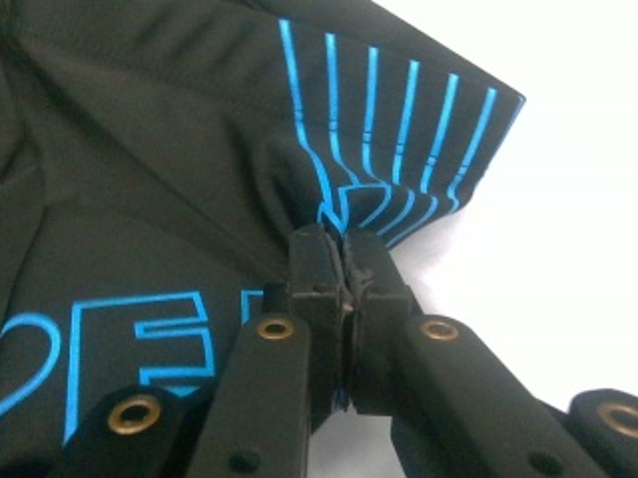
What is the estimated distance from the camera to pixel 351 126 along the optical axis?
0.525 ft

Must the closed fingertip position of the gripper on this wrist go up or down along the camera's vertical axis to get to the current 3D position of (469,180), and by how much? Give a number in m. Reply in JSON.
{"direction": "up", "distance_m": 0.027}

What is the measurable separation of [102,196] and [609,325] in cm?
18.0

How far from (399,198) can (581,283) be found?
0.073 m

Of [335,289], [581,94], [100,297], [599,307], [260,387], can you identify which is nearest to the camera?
[260,387]

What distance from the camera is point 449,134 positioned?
5.91 inches

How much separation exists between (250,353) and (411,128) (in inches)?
4.40

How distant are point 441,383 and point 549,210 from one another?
0.124 metres

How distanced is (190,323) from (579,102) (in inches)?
6.83

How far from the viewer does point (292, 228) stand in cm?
14.1

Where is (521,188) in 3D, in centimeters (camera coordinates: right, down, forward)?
(7.5, -1.9, 16.7)

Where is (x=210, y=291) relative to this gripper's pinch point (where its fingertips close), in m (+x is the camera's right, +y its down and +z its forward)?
(-0.032, 0.009, 0.011)

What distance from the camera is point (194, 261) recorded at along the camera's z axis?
5.32 inches

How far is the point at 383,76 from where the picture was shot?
0.509ft

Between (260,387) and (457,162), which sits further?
(457,162)

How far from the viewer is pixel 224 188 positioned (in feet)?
0.503

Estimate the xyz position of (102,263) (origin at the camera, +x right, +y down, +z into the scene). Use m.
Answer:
(-0.068, 0.008, 0.130)

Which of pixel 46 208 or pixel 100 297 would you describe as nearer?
pixel 100 297

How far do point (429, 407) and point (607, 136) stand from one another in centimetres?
15.9

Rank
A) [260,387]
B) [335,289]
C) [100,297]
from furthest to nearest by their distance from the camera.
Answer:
[100,297], [335,289], [260,387]

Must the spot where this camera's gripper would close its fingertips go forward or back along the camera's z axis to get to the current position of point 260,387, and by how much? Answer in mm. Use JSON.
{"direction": "back", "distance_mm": 53}

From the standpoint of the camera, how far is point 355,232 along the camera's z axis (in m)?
0.114

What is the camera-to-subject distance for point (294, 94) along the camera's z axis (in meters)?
0.164

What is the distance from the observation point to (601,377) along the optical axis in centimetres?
13.9

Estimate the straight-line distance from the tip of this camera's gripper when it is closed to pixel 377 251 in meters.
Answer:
0.021

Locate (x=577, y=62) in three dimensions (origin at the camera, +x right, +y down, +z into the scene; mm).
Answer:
(109, -75, 190)

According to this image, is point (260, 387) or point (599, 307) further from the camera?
point (599, 307)
